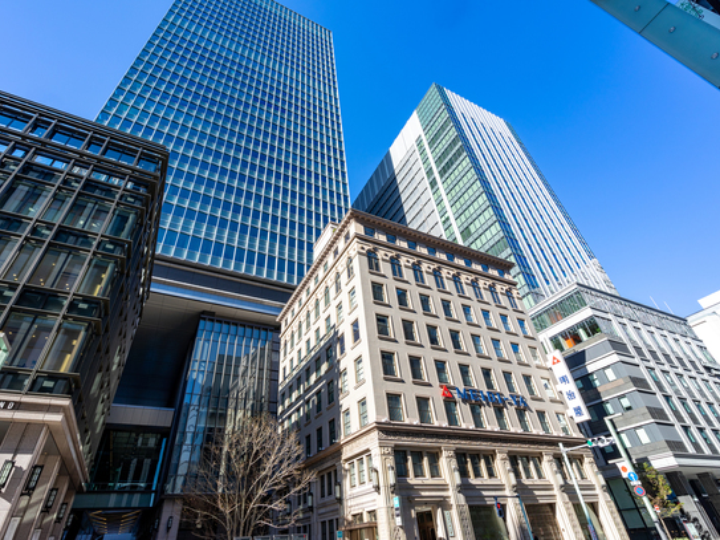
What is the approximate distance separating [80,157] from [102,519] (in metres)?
60.4

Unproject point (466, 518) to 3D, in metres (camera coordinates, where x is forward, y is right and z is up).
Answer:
(25.12, 7.01, -16.49)

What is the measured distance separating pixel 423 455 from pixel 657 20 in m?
26.2

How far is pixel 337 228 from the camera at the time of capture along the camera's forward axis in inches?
1626

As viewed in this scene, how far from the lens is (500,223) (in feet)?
243

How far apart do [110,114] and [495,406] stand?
71.5 meters

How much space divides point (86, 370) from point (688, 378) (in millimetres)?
67055

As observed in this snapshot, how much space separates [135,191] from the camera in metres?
24.9

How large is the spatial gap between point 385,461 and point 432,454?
4.66 m

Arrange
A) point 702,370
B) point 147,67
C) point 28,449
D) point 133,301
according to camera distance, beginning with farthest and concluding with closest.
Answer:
point 147,67 → point 702,370 → point 133,301 → point 28,449

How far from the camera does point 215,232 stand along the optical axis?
58393mm

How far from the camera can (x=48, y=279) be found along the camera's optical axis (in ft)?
62.9

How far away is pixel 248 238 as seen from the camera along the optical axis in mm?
61145

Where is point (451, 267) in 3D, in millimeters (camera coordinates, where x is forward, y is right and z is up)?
(41875, 10089, 301)

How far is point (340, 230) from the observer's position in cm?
4010

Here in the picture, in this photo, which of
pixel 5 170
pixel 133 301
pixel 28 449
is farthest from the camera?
pixel 133 301

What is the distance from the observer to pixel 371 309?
3224cm

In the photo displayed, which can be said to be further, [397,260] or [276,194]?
[276,194]

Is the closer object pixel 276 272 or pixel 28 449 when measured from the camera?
pixel 28 449

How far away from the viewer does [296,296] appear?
49799 mm

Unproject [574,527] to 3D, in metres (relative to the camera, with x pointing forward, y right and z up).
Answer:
(29.53, 16.51, -19.85)

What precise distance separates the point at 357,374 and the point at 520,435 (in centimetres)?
1463

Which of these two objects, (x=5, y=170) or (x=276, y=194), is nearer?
(x=5, y=170)
